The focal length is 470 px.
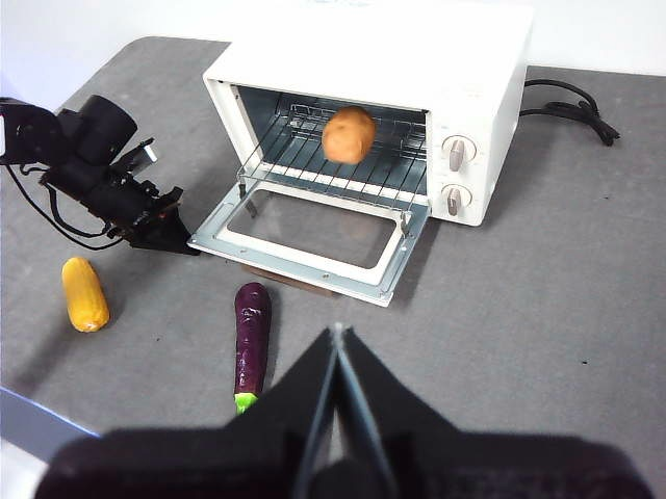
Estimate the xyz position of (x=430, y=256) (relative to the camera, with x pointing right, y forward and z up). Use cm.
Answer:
(11.8, 62.3, -1.1)

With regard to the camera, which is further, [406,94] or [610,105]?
[610,105]

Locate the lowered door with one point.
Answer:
(312, 251)

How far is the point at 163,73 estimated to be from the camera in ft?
3.237

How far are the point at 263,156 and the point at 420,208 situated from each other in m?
0.243

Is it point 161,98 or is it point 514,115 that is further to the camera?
point 161,98

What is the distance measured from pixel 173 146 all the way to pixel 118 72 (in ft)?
1.051

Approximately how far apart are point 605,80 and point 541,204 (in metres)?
0.297

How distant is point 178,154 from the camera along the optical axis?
82.3 cm

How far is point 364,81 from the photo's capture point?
0.528 m

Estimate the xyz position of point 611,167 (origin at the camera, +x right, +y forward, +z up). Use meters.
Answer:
(0.380, 0.663, 0.113)

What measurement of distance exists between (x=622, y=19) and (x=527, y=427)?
2.078ft

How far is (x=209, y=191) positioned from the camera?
75.7 cm

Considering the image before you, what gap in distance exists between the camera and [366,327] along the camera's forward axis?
57.5 cm

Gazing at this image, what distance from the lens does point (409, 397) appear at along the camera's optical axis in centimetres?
9.1

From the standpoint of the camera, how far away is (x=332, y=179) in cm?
65.8

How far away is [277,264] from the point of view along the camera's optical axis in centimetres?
59.1

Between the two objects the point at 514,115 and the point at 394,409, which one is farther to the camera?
the point at 514,115
